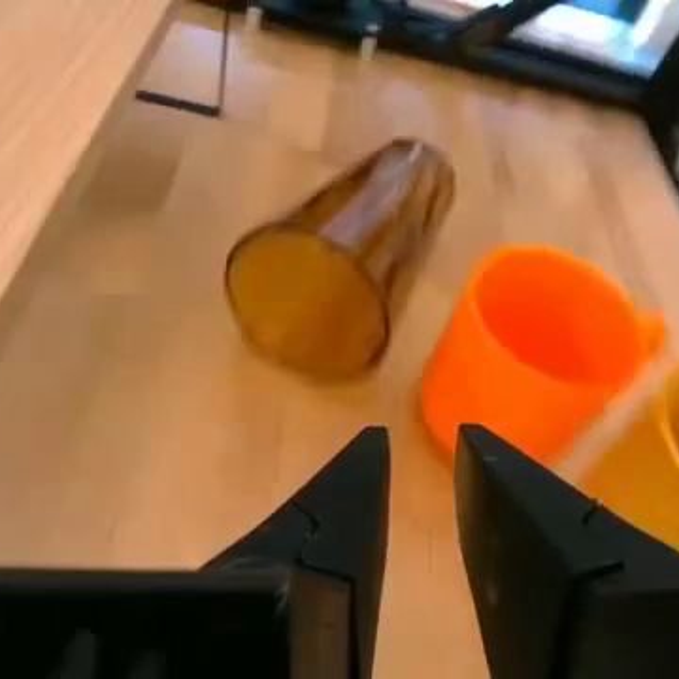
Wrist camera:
**Question:** If the image were wrongly displayed as its mirror image, which way would one look from the amber tumbler to find the orange cup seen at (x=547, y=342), left or right?
**Answer:** Left.

**Question:** If I push the orange cup from its left side, will it move away from the centre or toward the centre of the photo?
**Answer:** Away from the centre.

